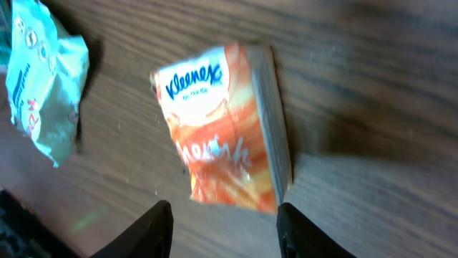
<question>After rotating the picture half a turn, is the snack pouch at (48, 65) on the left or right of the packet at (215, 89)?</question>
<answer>Right.</answer>
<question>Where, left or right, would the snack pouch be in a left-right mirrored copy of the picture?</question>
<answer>Right.</answer>
